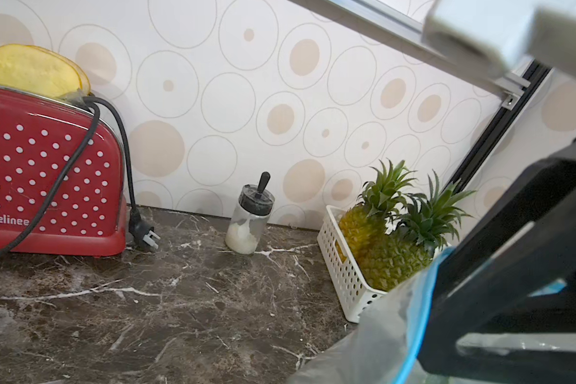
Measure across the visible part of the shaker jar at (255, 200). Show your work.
Real span ≈ 15.1 cm
Opposite edges: (237, 252), (266, 172)
Span in the image = √((266 - 237)² + (252 - 172)²) = 85 px
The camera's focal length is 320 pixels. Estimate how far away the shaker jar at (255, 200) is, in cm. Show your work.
Distance from the camera = focal length × real span / span in the image = 320 × 15.1 / 85 = 56.8 cm
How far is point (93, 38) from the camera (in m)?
0.487
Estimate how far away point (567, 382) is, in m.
0.100
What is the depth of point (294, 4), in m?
0.536
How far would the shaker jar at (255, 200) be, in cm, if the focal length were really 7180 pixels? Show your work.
Distance from the camera = focal length × real span / span in the image = 7180 × 15.1 / 85 = 1275.5 cm
